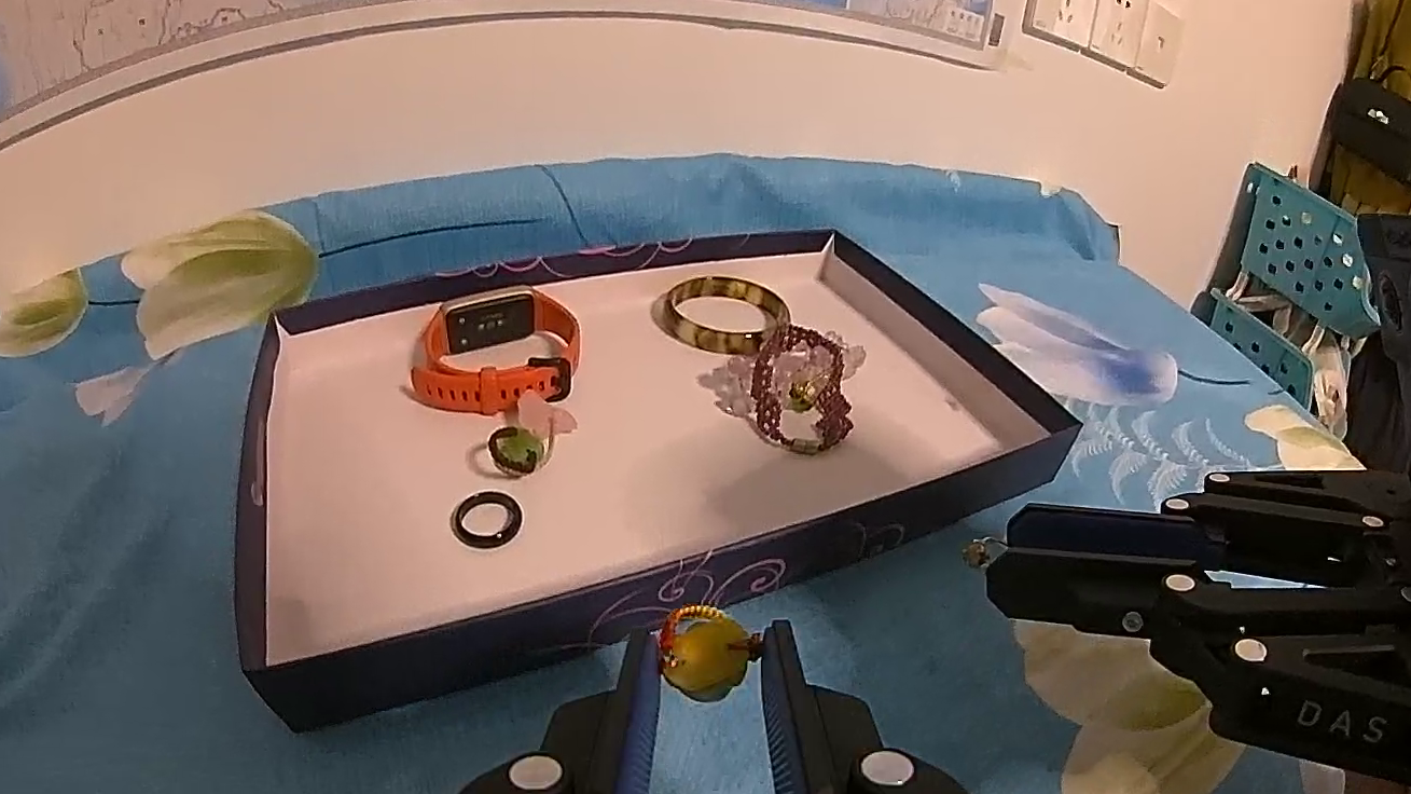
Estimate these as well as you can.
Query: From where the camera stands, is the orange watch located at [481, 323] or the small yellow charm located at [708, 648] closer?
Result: The small yellow charm is in front.
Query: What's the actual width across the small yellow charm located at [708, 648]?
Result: 1.9 cm
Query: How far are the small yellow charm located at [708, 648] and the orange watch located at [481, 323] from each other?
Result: ~20.3 cm
